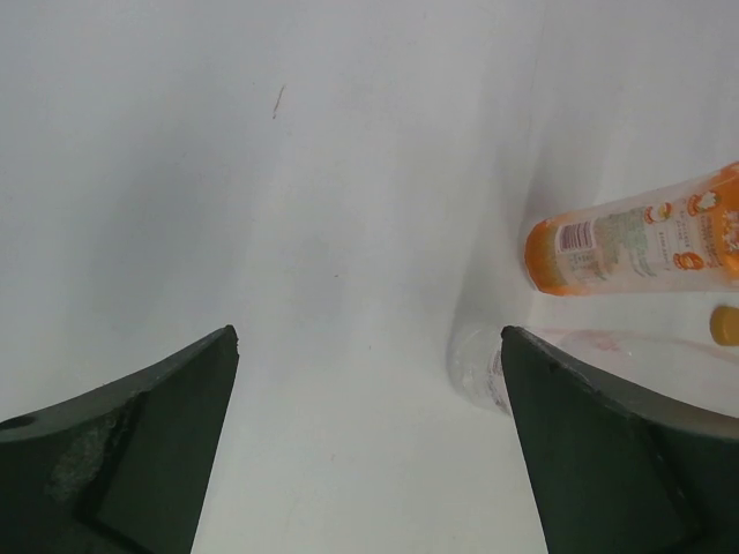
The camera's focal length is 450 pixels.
[INFO] camera range to the spot at (559, 256): 0.329 m
[INFO] est. distance the spot at (599, 330) to the spot at (163, 371): 0.387 m
[INFO] the spot at (29, 424) camera range: 0.073 m
[INFO] real distance the spot at (380, 178) to the spot at (470, 403): 0.184 m
[INFO] more distant: the spot at (380, 178) or the spot at (163, 371): The spot at (380, 178)
[INFO] the spot at (599, 330) z-depth: 0.398 m
